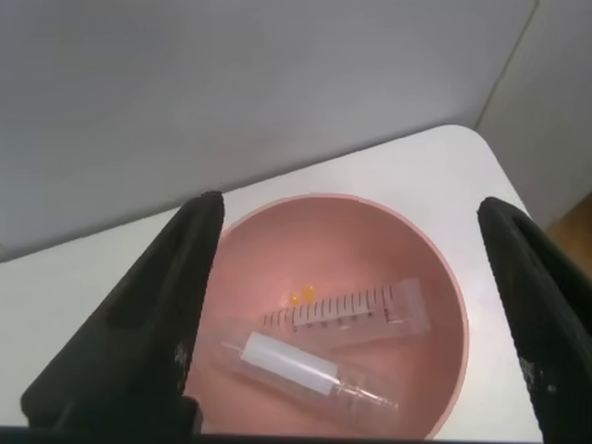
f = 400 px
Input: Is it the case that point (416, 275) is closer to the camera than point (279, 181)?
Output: yes
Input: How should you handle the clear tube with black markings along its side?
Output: Grip it gently around the middle.
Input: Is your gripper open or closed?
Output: Your gripper is open.
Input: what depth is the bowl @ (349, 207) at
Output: 23 centimetres
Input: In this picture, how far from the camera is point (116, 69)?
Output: 20 centimetres
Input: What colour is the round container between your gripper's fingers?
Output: The round container is pink.
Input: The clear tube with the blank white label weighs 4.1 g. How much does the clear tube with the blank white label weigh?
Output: The clear tube with the blank white label weighs 4.1 g.
